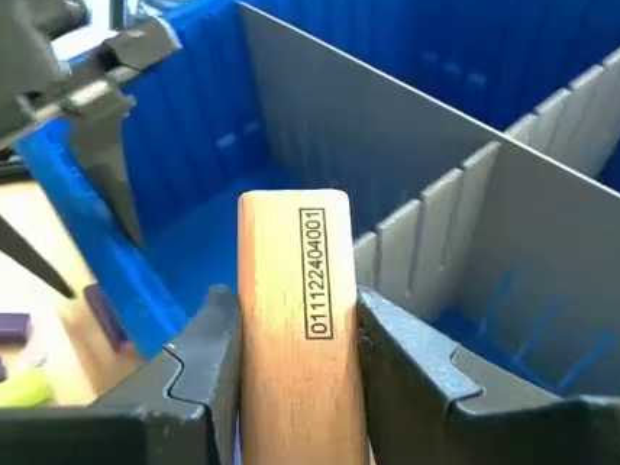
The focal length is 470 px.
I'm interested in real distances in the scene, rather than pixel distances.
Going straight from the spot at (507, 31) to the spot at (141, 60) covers 15 in.
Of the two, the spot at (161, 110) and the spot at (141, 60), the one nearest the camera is the spot at (141, 60).
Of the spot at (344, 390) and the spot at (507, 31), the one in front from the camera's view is the spot at (344, 390).
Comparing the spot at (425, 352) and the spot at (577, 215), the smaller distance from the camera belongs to the spot at (425, 352).
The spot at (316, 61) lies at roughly 14 in from the camera.
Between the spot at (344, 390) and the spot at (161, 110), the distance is 15 in.
